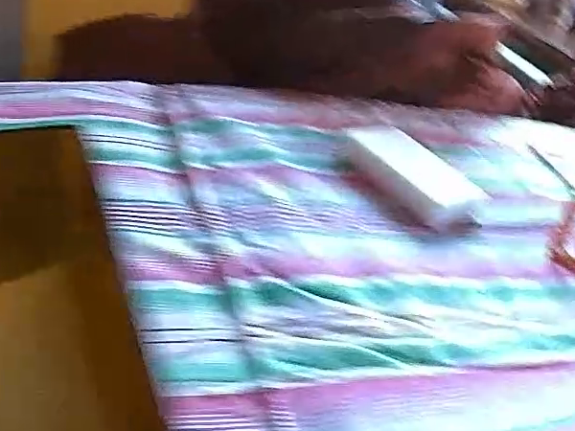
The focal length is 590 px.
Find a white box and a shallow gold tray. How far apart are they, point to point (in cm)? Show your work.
White box: pixel (411, 189), depth ≈ 37.5 cm
Shallow gold tray: pixel (80, 398), depth ≈ 21.5 cm
Offset in the image plane ≈ 19.3 cm
Depth offset = 37.5 - 21.5 = 16.0 cm
Total distance = √(offset in the image plane² + depth offset²) = √(19.3² + 16.0²) = 25.1 cm
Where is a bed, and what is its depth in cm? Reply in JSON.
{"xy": [407, 361], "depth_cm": 27.3}
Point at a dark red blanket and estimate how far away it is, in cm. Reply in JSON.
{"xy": [340, 17], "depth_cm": 47.1}
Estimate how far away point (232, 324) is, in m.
0.265
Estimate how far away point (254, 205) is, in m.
0.342
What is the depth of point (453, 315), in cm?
30.9
